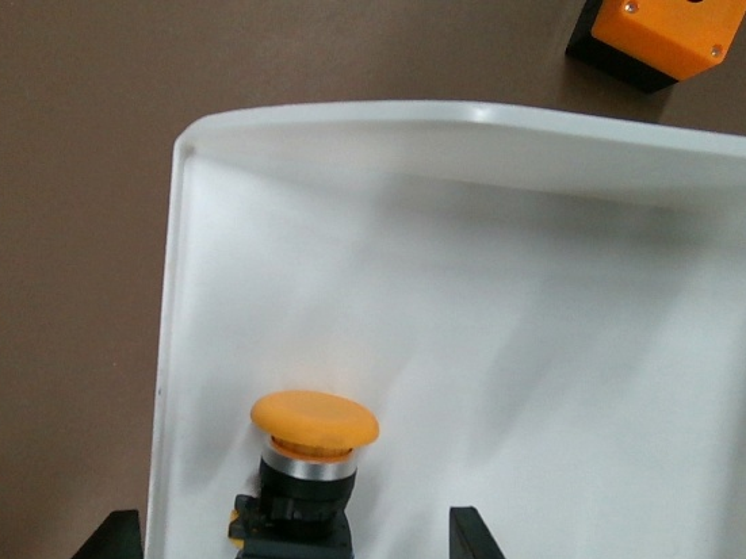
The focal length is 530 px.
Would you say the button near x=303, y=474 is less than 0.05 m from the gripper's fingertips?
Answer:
Yes
